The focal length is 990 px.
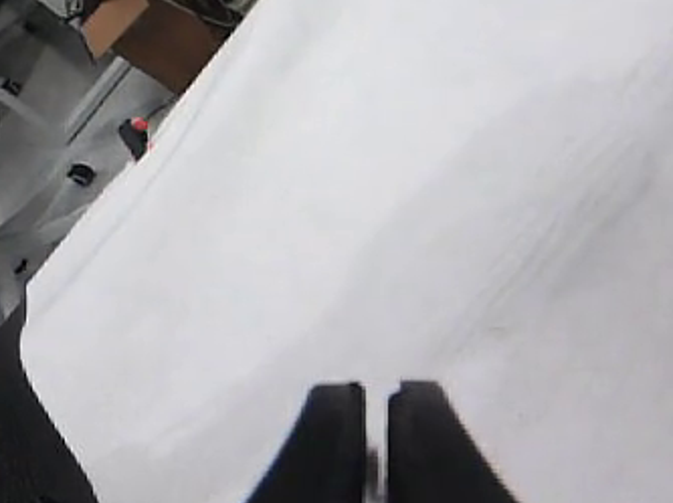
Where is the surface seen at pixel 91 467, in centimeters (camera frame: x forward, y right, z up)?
(54.3, -12.9, -11.4)

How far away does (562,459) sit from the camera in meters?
0.344

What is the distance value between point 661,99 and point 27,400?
1.409 feet

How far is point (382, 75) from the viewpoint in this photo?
549 mm

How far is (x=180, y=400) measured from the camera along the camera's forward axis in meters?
0.519

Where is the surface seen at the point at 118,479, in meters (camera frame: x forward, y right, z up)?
(0.519, -0.110, -0.115)

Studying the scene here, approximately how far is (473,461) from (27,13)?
3.805 meters

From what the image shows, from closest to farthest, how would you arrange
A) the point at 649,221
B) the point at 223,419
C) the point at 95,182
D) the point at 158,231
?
the point at 649,221 < the point at 223,419 < the point at 158,231 < the point at 95,182

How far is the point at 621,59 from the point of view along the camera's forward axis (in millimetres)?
425

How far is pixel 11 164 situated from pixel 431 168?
9.712ft

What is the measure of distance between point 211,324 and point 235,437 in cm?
8.2

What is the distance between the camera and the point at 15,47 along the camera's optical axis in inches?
143.83

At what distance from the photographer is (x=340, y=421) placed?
105 millimetres

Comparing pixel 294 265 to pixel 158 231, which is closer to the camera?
pixel 294 265

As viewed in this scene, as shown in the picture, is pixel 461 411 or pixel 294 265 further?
pixel 294 265

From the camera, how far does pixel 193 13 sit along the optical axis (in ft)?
7.992

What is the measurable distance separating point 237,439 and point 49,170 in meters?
2.633

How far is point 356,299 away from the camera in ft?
1.520

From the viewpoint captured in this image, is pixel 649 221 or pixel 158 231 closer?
pixel 649 221

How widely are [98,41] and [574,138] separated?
220.5 centimetres

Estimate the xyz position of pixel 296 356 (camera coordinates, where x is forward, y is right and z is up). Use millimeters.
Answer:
(473, -19, -49)

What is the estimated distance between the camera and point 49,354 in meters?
0.644

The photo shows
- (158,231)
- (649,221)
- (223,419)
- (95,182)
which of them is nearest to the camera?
(649,221)
